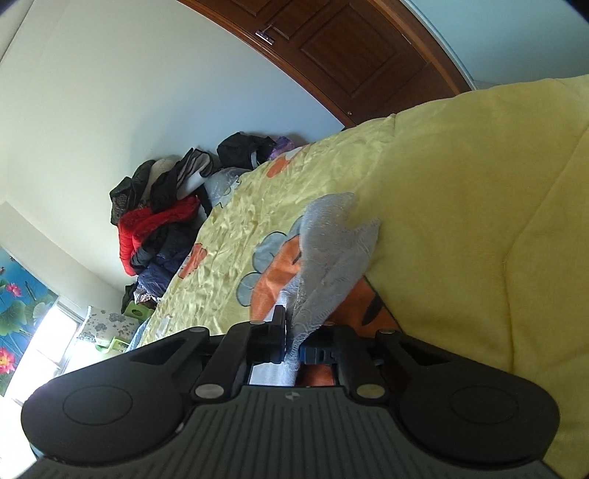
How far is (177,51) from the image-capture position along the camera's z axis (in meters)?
1.391

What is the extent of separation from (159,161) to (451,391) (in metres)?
2.002

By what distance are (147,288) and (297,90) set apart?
1.541 meters

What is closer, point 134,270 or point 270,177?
point 270,177

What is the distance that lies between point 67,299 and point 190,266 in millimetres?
2561

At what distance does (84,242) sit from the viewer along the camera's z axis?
7.197 ft

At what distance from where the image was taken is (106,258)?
7.540 feet

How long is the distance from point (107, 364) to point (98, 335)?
237.2 centimetres

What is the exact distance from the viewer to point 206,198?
4.990 feet

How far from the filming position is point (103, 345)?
5.779ft

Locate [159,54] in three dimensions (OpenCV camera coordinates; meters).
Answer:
(-0.907, -1.322, 1.384)

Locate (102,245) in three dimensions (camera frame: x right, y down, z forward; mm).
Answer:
(-1828, -3, 2214)

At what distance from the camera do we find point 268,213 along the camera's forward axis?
26.1 centimetres

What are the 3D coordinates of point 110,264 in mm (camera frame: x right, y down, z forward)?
(-1820, 180, 2340)

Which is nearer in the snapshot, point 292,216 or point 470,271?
point 470,271

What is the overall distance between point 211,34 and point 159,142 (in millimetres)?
863

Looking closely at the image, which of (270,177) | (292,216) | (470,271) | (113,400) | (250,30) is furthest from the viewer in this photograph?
(250,30)

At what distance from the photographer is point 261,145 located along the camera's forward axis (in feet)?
5.236

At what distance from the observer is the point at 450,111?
0.116m

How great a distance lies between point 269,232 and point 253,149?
146.4 cm

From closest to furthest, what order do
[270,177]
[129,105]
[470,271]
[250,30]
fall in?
1. [470,271]
2. [270,177]
3. [250,30]
4. [129,105]

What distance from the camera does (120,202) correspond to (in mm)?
1444

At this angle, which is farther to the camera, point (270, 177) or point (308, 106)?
point (308, 106)
